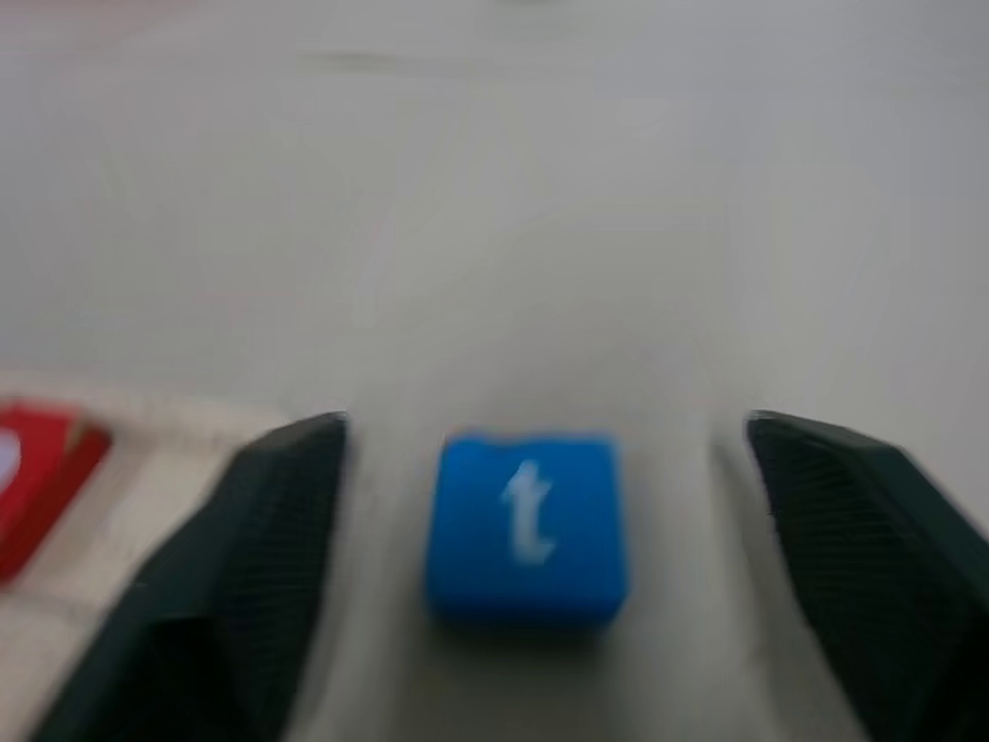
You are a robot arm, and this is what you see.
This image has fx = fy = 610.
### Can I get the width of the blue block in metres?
I'd put it at 0.029 m.

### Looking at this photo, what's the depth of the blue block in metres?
It's about 0.091 m away.

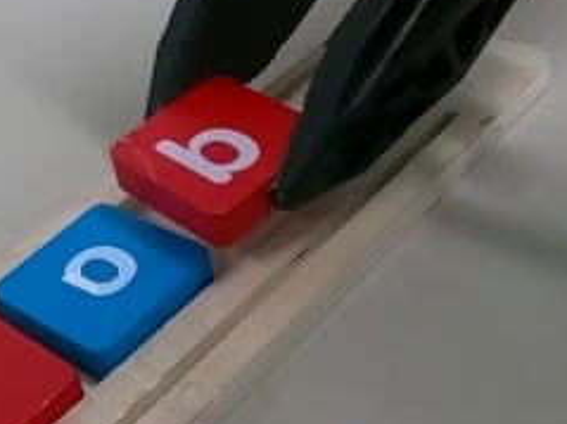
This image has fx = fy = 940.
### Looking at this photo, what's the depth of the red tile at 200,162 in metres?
It's about 0.173 m away.

